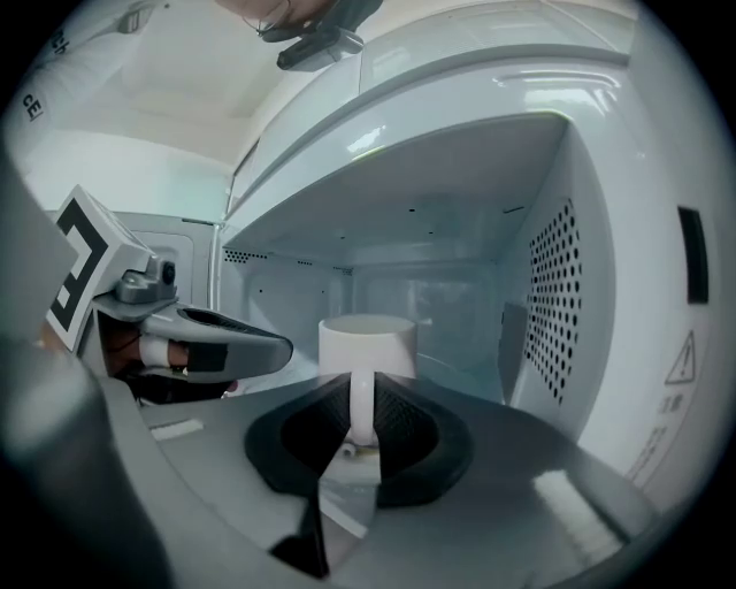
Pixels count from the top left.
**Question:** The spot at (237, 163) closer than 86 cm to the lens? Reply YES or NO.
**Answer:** NO

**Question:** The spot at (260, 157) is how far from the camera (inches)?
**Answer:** 49.4 in

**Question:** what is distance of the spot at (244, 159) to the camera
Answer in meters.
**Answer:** 1.760 m

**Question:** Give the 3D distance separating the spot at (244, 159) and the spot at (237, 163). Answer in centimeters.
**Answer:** 28.5 cm

